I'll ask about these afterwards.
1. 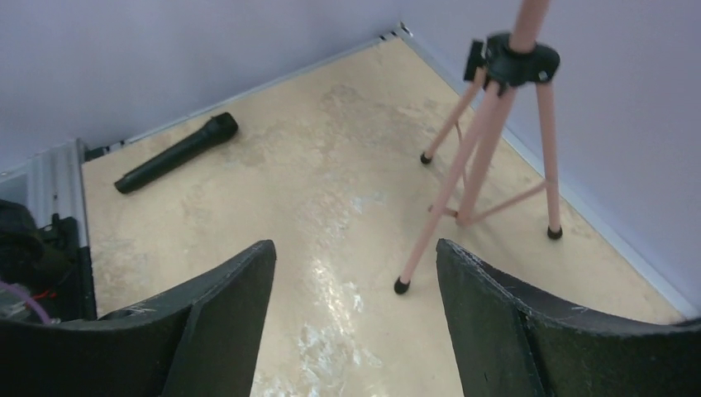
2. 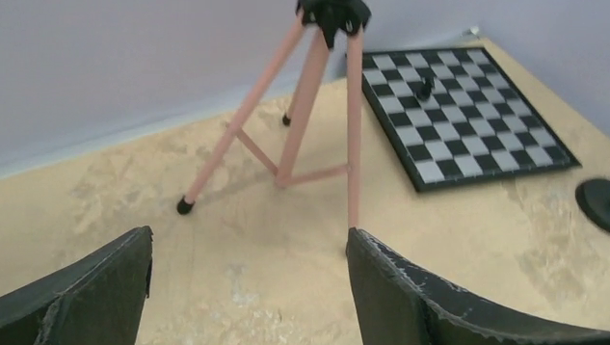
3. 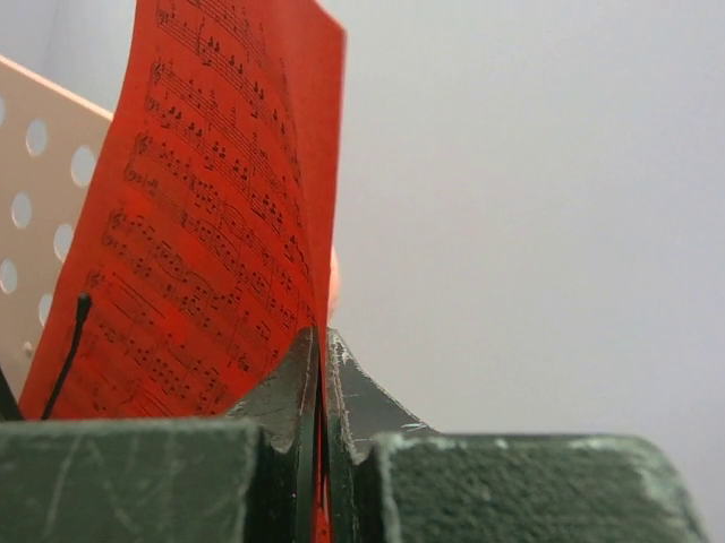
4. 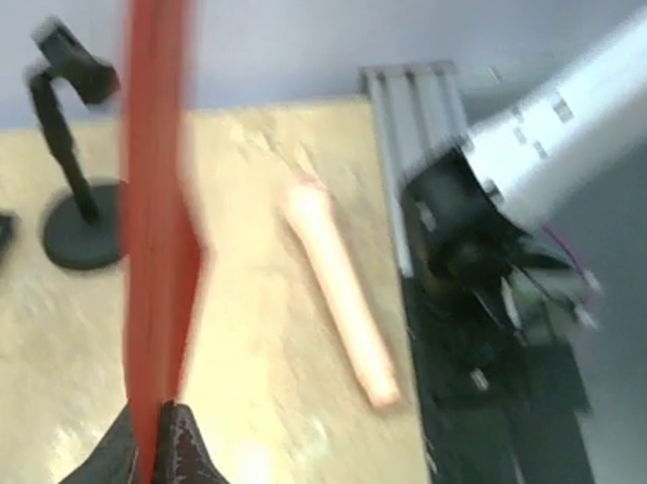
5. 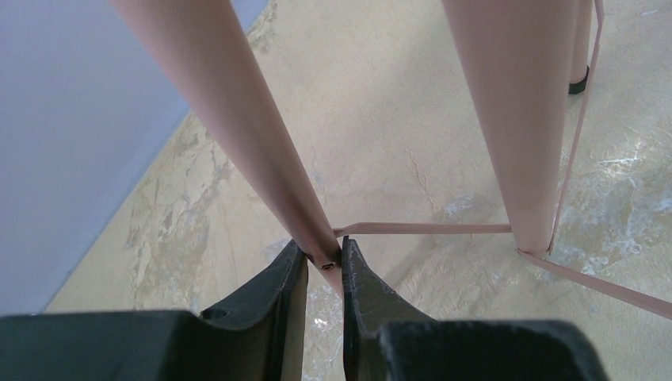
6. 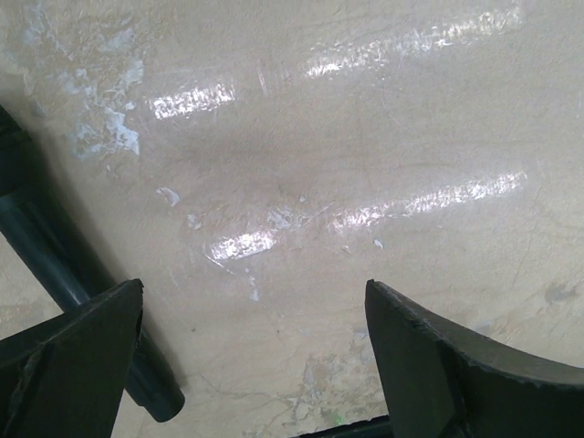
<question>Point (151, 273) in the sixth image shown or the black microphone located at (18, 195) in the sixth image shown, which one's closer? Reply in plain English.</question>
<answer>the black microphone located at (18, 195) in the sixth image shown</answer>
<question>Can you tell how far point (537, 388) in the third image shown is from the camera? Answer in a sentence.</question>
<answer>It's 56.2 centimetres away.</answer>
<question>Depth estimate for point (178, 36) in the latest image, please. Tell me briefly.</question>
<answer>About 21.7 centimetres.</answer>
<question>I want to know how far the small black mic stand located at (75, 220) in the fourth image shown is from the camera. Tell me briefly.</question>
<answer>Roughly 69.2 centimetres.</answer>
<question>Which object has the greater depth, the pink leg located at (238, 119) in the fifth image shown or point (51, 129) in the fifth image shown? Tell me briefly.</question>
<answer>Point (51, 129) in the fifth image shown.</answer>
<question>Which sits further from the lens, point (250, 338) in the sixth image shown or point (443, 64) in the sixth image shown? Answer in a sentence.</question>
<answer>Point (250, 338) in the sixth image shown is the more distant one.</answer>
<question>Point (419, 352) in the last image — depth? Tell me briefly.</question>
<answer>Looks like 9.5 centimetres.</answer>
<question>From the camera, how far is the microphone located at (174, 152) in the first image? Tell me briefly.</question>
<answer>Maybe 63.4 centimetres.</answer>
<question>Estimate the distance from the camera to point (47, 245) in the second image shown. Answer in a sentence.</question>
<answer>That's 47.1 centimetres.</answer>
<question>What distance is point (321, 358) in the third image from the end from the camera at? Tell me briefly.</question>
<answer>Close to 61.9 centimetres.</answer>
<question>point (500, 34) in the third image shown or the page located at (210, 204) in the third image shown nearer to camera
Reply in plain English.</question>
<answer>The page located at (210, 204) in the third image shown, it seems.</answer>
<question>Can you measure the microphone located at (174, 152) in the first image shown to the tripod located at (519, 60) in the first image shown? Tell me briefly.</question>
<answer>Estimated: 57.5 centimetres.</answer>
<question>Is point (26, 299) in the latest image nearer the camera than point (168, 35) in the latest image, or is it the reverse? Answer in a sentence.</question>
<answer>Pretty sure it's point (168, 35) in the latest image.</answer>
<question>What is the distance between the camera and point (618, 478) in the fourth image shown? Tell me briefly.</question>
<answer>Estimated at 55.1 centimetres.</answer>
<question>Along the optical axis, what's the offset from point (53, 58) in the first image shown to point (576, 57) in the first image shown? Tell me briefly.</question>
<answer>Close to -11.0 centimetres.</answer>
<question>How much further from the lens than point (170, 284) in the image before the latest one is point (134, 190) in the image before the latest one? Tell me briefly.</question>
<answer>Close to 7.8 centimetres.</answer>
